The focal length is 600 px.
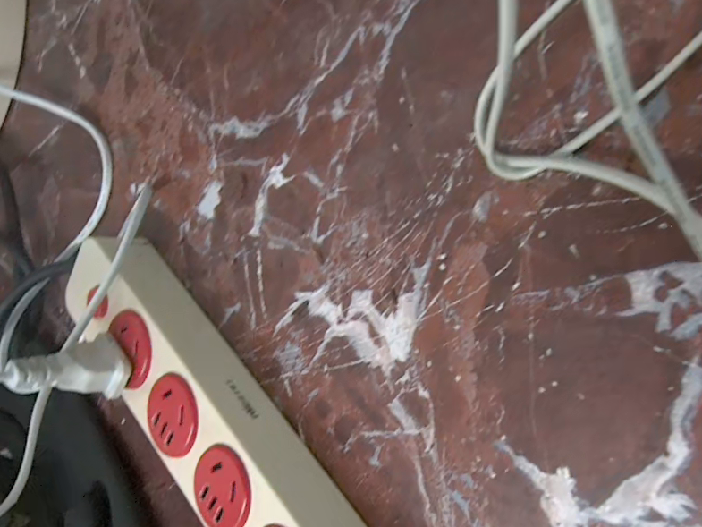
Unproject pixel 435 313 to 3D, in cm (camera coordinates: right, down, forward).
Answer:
(3.5, 1.9, 24.5)

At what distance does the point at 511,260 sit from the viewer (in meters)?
0.220

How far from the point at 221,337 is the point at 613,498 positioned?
21.4 cm

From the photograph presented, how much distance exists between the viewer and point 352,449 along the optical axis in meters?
0.276

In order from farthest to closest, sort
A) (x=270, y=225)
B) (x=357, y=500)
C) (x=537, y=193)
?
(x=270, y=225), (x=357, y=500), (x=537, y=193)

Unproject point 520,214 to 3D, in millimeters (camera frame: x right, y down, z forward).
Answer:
(63, -17, 218)

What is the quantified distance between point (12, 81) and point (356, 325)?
343 mm

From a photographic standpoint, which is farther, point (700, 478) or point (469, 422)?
point (469, 422)

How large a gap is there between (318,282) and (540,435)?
4.94 inches

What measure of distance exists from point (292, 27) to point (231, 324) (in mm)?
140

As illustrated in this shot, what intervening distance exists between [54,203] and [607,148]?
37.8 centimetres

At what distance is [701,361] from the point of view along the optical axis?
170mm

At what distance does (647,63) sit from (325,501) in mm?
210

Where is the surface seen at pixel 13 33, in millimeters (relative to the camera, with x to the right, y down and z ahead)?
(-212, -141, 485)

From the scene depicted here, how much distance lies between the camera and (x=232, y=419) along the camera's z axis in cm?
29.3

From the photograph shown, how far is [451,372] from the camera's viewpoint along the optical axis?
239mm

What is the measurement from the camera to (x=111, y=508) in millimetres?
384

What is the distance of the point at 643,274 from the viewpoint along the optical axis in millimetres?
184

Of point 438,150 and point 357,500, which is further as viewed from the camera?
point 357,500

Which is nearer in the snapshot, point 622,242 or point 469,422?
point 622,242

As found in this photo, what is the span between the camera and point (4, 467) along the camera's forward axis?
47.2 centimetres

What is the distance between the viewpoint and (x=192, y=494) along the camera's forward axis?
0.303 meters

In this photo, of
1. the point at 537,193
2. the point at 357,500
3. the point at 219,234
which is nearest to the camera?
the point at 537,193
